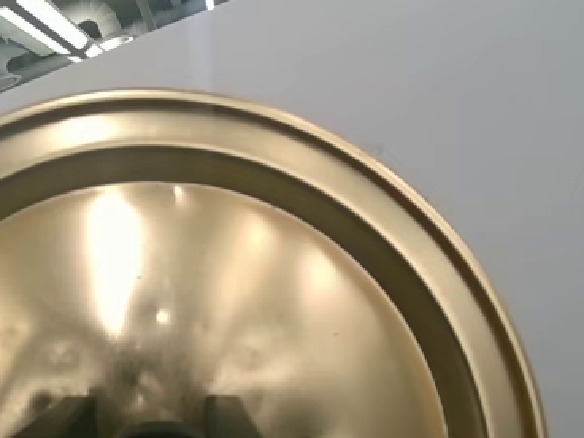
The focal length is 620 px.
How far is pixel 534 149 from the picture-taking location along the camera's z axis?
363mm

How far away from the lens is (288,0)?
0.377m

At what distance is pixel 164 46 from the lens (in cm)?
36.4

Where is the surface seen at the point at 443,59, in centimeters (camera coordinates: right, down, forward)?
(8.5, -9.0, 37.3)

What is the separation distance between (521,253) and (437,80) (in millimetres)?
107

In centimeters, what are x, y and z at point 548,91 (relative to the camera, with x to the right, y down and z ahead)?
(14.2, -7.1, 37.1)

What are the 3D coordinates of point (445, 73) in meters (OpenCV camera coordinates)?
(0.085, -0.082, 0.370)

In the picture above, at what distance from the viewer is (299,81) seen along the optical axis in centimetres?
36.3

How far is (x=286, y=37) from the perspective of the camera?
0.369 m

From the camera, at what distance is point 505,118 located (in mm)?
366

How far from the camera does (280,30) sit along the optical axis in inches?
14.57

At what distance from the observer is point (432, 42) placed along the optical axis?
14.77 inches

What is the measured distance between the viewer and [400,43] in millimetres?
373
